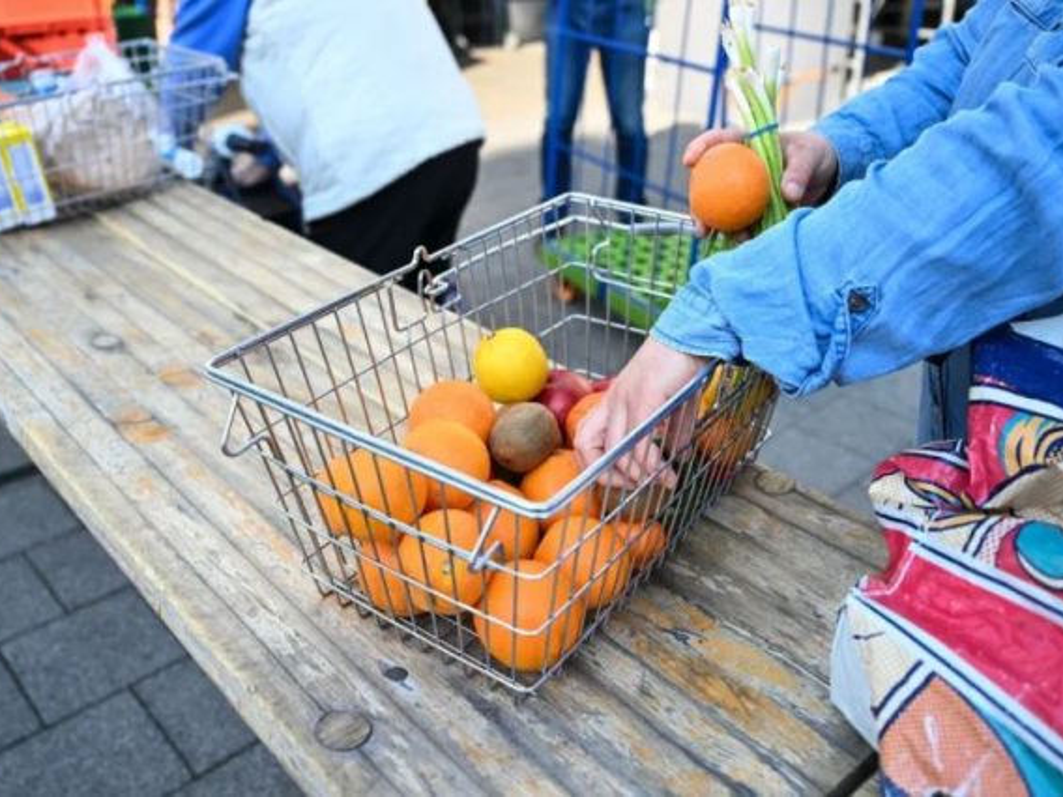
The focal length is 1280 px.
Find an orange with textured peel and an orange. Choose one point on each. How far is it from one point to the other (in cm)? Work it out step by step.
Orange with textured peel: at (728, 188), depth ≈ 103.8 cm
Orange: at (530, 616), depth ≈ 90.2 cm
Offset in the image plane ≈ 36.1 cm
Depth offset = 103.8 - 90.2 = 13.6 cm
Straight-line distance = sqrt(offset in the image plane^2 + depth offset^2) = sqrt(36.1^2 + 13.6^2) = 38.6 cm
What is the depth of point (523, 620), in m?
0.903
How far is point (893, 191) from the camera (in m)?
0.855
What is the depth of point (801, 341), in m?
0.876
